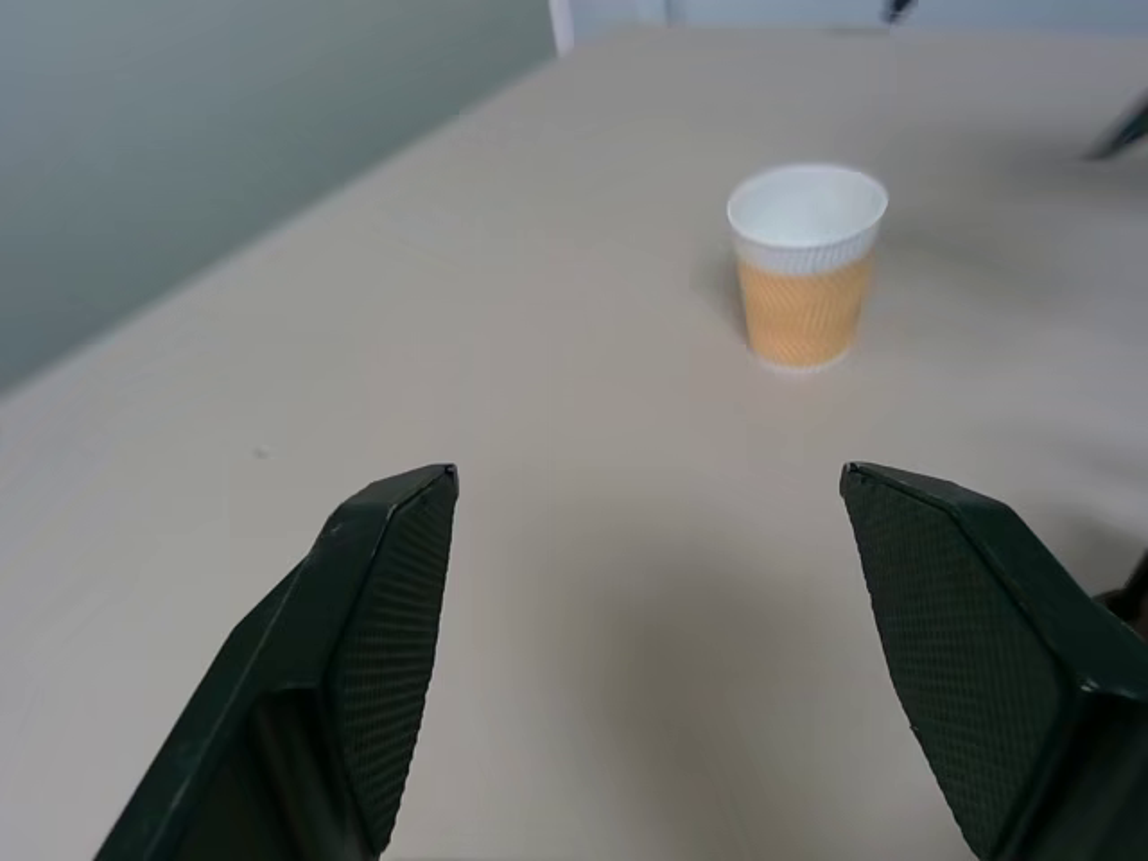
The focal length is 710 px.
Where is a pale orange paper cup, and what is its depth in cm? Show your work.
Location: (802, 219)
Opposite edges: (773, 367), (816, 163)
Apparent size = √((816 − 773)² + (367 − 163)²) = 208 px
True size ≈ 10.2 cm
Distance = focal length × true size / apparent size = 710 × 10.2 / 208 = 34.8 cm
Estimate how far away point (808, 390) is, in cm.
35.5
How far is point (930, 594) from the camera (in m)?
0.079
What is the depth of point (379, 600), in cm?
7.0
